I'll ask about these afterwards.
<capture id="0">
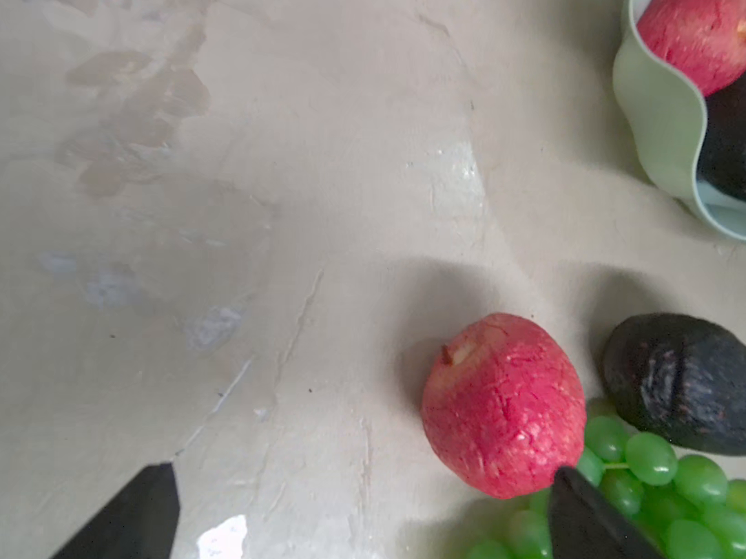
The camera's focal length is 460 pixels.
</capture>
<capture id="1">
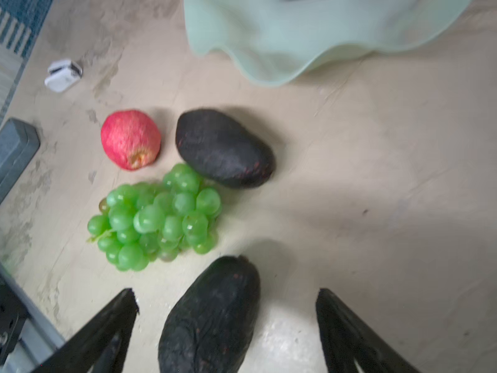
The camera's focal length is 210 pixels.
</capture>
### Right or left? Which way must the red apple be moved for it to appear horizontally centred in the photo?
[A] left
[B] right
B

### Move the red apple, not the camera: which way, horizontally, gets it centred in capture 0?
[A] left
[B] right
A

